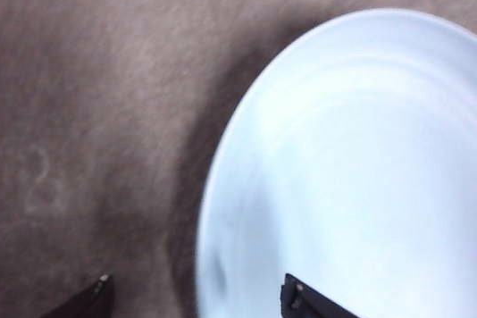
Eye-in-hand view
To be level with the plate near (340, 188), the gripper must still advance two inches.
Compared with the jaws, the plate is off to the right.
